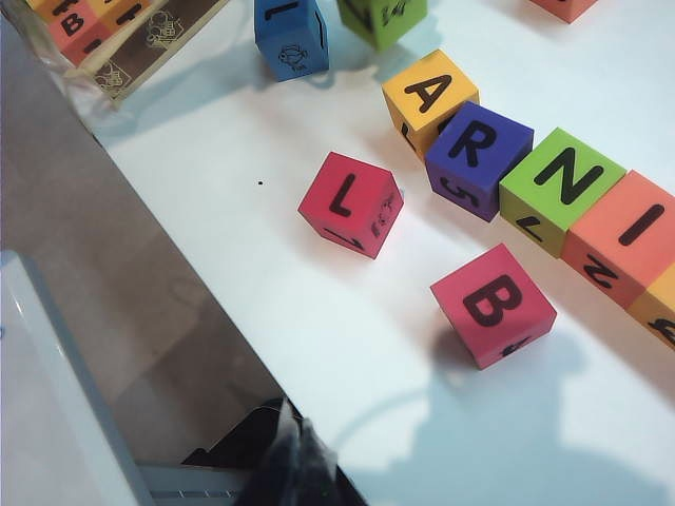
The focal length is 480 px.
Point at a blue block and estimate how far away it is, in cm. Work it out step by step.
Position in the image: (481, 144)
Endpoints: (452, 201), (498, 115)
Apparent size = √((498 - 452)² + (201 - 115)²) = 98 px
Real size ≈ 6.7 cm
Distance from the camera = focal length × real size / apparent size = 480 × 6.7 / 98 = 32.8 cm
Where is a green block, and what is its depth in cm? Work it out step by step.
Position in the image: (559, 181)
Endpoints: (521, 230), (588, 146)
Apparent size = √((588 - 521)² + (230 - 146)²) = 107 px
Real size ≈ 6.6 cm
Distance from the camera = focal length × real size / apparent size = 480 × 6.6 / 107 = 29.6 cm
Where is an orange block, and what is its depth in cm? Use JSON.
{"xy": [619, 245], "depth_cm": 26.5}
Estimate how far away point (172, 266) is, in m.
1.384
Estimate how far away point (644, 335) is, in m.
0.291
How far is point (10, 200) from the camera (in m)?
1.705
